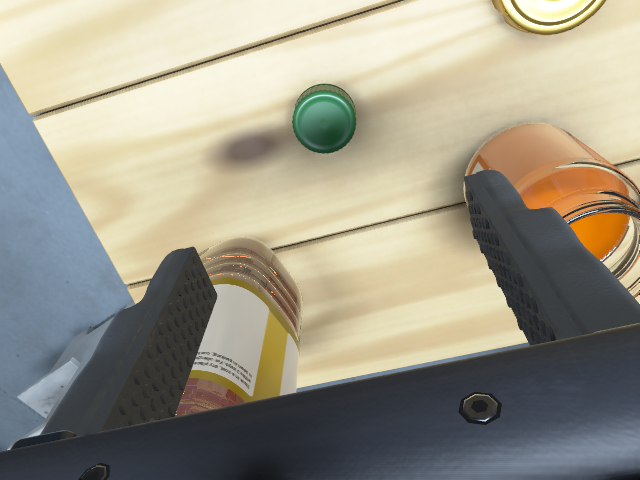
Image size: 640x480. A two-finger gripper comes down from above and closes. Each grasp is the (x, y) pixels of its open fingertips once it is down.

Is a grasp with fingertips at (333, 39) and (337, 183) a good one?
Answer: Yes

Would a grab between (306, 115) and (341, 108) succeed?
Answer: No

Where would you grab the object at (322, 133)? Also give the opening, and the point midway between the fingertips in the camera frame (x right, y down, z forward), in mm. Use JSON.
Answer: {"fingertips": [[276, 112], [373, 120]], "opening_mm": 56, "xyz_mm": [3, -71, 292]}

